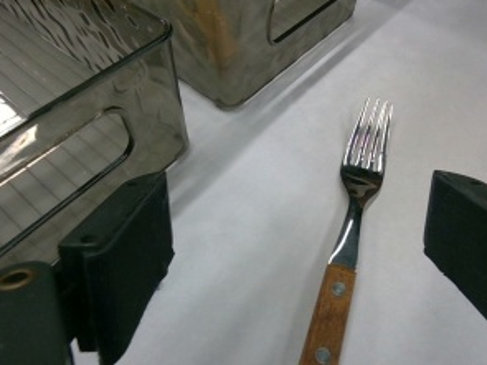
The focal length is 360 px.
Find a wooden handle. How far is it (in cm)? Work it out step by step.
Pixel: (322, 341)
Edge pixels: (314, 313), (346, 321)
Size in pixels = √((346 - 314)² + (321 - 313)²) = 33 px
Actual size ≈ 1.3 cm
Distance from the camera = focal length · actual size / size in pixels = 360 · 1.3 / 33 = 14.2 cm
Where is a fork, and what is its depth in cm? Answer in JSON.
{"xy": [367, 147], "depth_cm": 21.2}
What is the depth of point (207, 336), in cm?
14.9
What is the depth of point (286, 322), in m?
0.154
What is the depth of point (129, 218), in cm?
7.3
